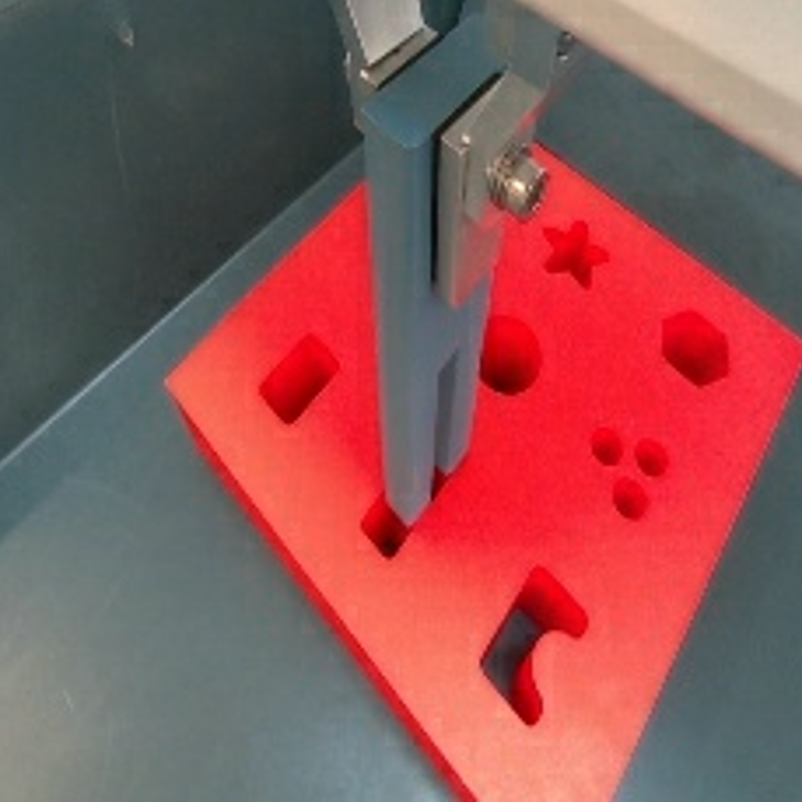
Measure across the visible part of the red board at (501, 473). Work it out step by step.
Actual span ≈ 23.2 cm
Opposite edges: (343, 631), (705, 270)
Span in pixels = √((705 - 343)² + (631 - 270)²) = 511 px
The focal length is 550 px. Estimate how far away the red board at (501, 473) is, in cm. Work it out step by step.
Depth = focal length · actual span / span in pixels = 550 · 23.2 / 511 = 25.0 cm
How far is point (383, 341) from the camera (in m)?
0.158
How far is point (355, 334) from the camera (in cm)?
27.4
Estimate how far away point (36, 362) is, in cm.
29.1
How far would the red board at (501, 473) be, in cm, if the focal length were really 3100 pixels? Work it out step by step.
Depth = focal length · actual span / span in pixels = 3100 · 23.2 / 511 = 140.7 cm
